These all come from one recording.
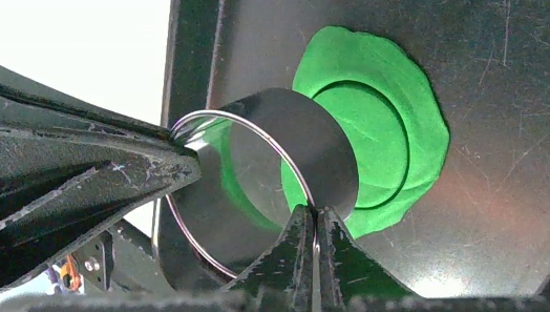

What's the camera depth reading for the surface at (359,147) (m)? It's roughly 0.224 m from the lens.
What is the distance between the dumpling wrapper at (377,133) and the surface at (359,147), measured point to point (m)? My estimate is 0.013 m.
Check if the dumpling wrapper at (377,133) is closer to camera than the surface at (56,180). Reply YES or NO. NO
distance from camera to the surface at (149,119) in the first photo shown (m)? About 0.335 m.
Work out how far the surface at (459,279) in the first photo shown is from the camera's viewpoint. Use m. About 0.217 m.
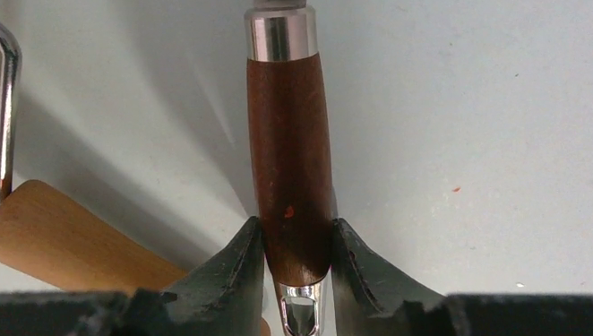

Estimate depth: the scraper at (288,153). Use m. I'd say 0.112 m.
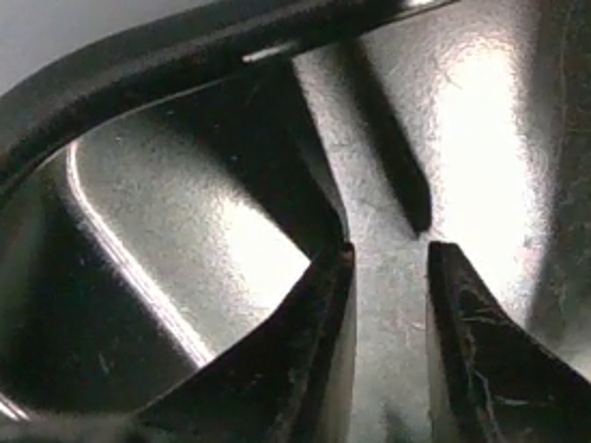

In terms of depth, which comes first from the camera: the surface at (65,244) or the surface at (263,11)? The surface at (263,11) is in front.
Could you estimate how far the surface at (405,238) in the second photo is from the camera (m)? Maybe 0.154 m.
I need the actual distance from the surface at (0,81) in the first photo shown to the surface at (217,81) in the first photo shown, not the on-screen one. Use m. Around 0.145 m, point to point.
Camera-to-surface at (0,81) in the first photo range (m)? It's about 0.144 m away.
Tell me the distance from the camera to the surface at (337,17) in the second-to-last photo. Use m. The surface at (337,17) in the second-to-last photo sits about 0.114 m away.
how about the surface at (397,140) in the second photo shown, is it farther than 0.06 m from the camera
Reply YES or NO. YES
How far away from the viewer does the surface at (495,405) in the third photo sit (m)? About 0.081 m from the camera.
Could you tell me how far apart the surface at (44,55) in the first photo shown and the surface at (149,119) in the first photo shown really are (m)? Estimated: 0.134 m.
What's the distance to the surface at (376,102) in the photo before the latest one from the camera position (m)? Looks like 0.127 m.
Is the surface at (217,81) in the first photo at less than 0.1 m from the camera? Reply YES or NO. NO
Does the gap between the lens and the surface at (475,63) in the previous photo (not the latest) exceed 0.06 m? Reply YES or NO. YES
